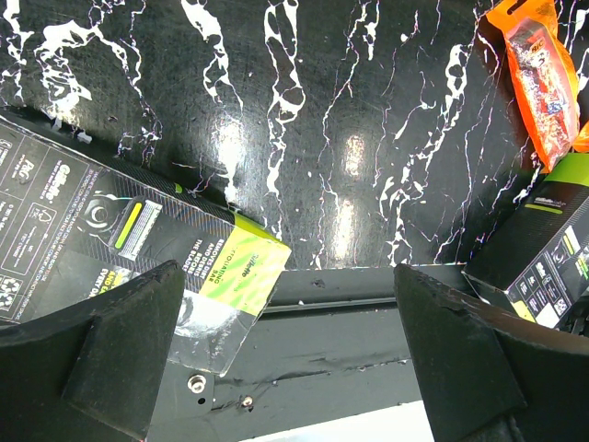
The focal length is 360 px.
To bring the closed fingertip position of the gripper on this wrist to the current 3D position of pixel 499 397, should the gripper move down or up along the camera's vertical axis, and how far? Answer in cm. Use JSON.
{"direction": "down", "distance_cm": 1.8}

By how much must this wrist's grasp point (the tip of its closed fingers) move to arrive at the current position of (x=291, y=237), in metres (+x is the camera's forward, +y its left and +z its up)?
(0.144, 0.002, 0.009)

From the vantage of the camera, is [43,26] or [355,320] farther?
[355,320]

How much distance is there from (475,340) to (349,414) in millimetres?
325

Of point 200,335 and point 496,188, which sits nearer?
point 200,335

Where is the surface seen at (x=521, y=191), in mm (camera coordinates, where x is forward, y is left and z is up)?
(382, -242, 35)

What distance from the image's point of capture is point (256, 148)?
0.264 m

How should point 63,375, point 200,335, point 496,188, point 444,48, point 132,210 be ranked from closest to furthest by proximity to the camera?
point 63,375 → point 132,210 → point 200,335 → point 444,48 → point 496,188

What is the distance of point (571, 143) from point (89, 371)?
0.439 metres

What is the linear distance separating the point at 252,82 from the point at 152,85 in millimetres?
66

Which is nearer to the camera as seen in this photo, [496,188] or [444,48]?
[444,48]

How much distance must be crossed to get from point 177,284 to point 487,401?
0.356 feet

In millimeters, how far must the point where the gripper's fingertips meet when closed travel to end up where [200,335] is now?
111

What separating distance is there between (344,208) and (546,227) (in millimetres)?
206

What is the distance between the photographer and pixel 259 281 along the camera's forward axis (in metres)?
0.233

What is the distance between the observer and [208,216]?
0.692ft

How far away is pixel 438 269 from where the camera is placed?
36.9 centimetres

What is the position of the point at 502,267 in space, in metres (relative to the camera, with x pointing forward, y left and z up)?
(0.348, -0.202, -0.042)

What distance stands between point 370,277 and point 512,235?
0.515 feet

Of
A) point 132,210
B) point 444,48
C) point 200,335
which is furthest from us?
point 444,48

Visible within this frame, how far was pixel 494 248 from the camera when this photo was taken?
36.9 cm

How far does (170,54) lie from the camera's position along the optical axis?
0.227 meters

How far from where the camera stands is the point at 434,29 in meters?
0.292

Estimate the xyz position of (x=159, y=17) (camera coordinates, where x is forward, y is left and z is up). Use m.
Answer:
(0.220, 0.084, 0.128)

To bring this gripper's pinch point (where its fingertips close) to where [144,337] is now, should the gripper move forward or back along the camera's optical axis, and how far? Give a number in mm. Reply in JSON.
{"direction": "back", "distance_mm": 40}

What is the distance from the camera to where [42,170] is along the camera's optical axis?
173mm

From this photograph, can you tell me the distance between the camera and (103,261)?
0.195 metres
